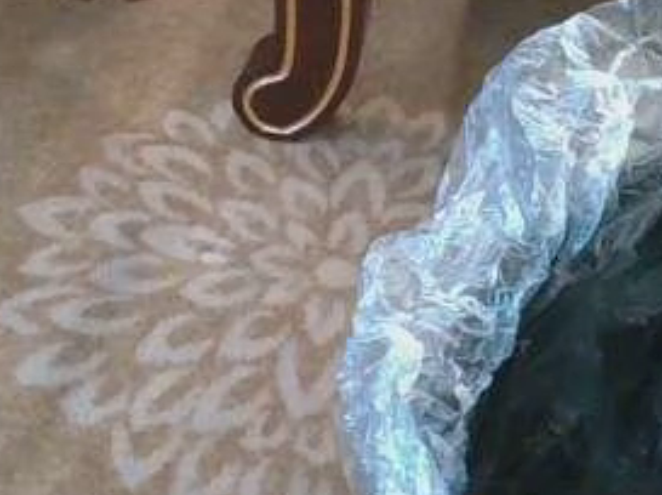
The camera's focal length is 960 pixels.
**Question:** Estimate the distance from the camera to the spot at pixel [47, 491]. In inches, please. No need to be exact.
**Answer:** 22 inches.

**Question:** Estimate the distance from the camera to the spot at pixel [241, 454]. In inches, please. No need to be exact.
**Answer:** 23 inches.

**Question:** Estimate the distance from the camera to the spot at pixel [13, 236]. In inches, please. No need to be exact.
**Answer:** 28 inches.

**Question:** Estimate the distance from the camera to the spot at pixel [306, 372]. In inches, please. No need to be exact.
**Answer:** 25 inches.

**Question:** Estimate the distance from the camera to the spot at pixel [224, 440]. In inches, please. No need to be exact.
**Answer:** 23 inches.

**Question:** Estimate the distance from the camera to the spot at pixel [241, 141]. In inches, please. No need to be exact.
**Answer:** 32 inches.

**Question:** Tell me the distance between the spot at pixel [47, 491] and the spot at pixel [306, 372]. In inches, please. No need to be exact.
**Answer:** 7 inches.

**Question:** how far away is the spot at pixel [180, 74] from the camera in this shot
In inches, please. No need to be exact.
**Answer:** 34 inches.

